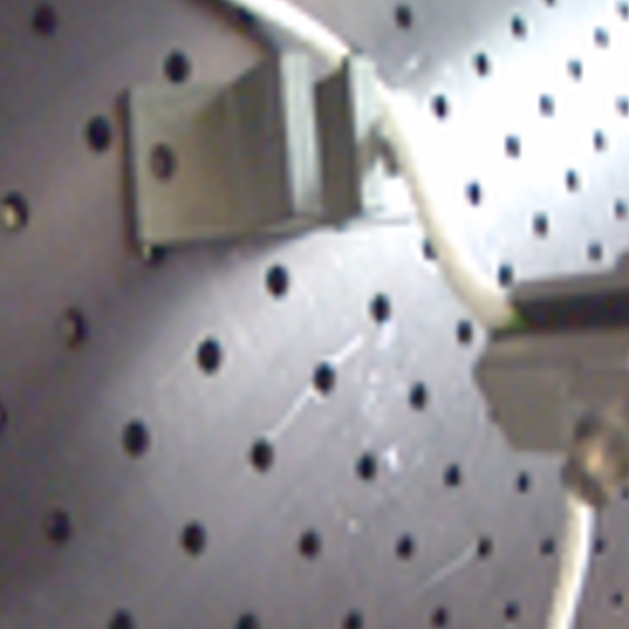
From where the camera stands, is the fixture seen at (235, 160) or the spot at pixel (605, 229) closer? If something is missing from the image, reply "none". the fixture seen at (235, 160)
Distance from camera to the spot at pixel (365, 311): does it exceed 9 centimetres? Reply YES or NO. YES
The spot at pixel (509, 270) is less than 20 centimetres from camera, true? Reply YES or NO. NO
